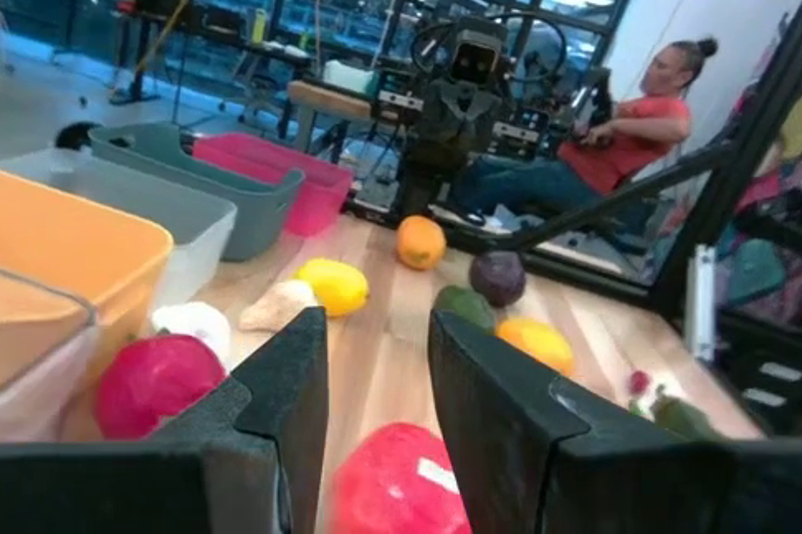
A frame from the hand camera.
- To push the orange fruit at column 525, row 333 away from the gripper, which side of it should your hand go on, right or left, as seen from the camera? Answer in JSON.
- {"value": "left"}
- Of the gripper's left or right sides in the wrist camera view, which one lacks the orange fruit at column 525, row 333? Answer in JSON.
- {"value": "left"}
